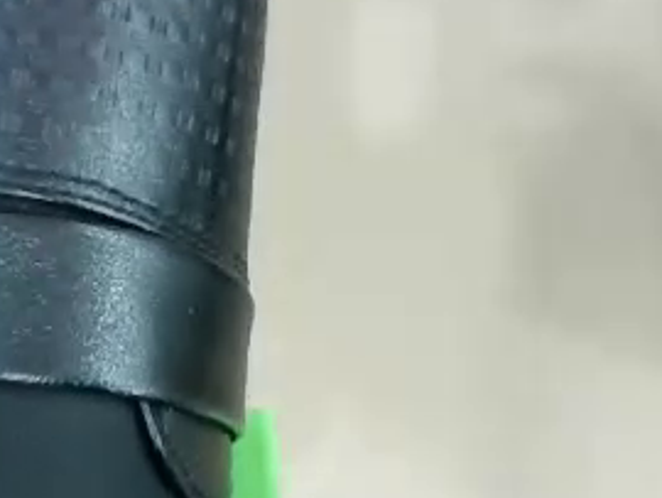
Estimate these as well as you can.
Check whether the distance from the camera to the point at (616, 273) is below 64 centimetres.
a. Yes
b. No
a. Yes
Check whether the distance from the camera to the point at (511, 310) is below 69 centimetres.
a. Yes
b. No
a. Yes
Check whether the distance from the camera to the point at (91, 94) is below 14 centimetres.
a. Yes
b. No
a. Yes
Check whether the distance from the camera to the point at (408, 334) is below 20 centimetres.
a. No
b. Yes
a. No
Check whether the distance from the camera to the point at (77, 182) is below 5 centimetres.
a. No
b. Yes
a. No
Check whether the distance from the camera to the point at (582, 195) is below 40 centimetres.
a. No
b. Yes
b. Yes
